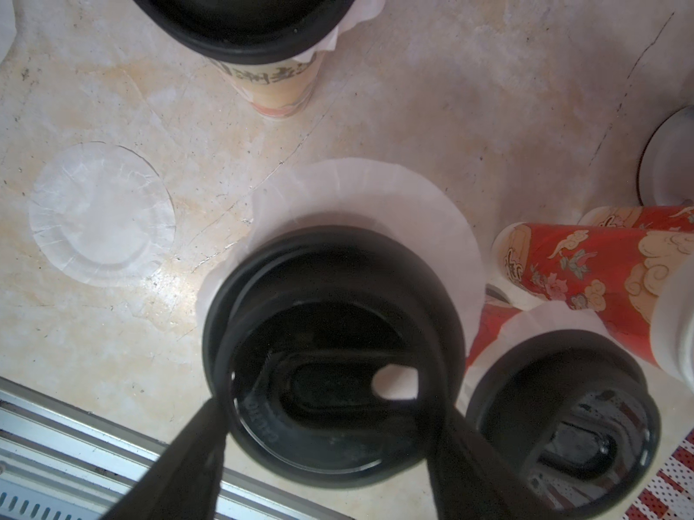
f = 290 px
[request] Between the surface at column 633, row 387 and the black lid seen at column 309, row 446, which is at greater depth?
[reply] The surface at column 633, row 387.
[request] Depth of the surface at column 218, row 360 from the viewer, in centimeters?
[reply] 8.3 centimeters.
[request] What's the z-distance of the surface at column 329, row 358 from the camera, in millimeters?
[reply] 88 millimeters.
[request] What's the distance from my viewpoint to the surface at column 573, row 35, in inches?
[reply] 11.4 inches.
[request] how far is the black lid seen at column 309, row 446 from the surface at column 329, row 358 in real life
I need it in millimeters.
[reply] 28 millimeters.
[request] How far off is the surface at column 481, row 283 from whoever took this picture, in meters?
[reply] 0.121 meters.
